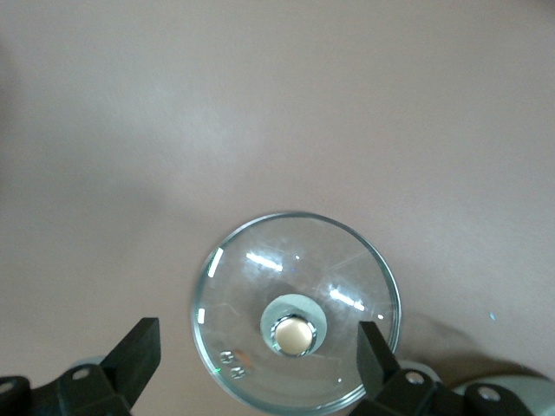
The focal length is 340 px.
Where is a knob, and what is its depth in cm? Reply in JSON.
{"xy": [295, 335], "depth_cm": 33.2}
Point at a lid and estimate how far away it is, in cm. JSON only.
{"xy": [260, 259], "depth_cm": 39.6}
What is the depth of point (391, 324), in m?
0.390
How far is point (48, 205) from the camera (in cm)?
41.0
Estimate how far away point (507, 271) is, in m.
0.381
